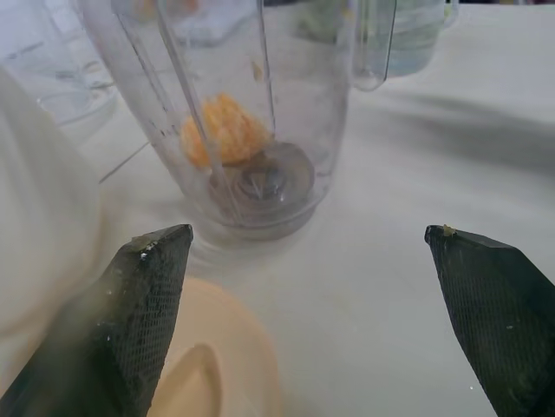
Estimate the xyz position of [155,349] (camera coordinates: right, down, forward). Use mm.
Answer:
(-26, 29, 72)

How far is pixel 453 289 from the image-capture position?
85mm

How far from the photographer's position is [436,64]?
14.54 inches

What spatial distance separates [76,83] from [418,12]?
0.416 metres

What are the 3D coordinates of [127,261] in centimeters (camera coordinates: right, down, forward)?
(-3.0, 1.0, 6.8)

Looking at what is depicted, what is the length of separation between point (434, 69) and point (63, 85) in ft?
1.472

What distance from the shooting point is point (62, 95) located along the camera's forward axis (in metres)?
0.415

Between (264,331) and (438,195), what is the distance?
0.494 feet

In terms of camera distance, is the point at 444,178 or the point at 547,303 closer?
the point at 547,303

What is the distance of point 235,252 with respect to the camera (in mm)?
222

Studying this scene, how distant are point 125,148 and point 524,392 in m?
0.335

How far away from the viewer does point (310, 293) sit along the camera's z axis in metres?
0.196

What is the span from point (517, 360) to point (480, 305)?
14 millimetres

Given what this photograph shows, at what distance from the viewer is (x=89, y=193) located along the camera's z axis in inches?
8.73

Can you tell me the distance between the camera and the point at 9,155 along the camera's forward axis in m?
0.165

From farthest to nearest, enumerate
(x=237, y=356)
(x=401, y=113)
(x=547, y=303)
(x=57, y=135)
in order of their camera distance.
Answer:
(x=401, y=113) > (x=57, y=135) > (x=237, y=356) > (x=547, y=303)

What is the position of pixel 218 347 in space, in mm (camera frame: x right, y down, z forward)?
(-29, 67, 165)

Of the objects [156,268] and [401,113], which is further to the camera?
[401,113]

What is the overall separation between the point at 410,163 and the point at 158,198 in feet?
0.646

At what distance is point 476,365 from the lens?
0.074 meters

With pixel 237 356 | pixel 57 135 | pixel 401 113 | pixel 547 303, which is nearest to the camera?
pixel 547 303

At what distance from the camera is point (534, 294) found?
0.204 ft
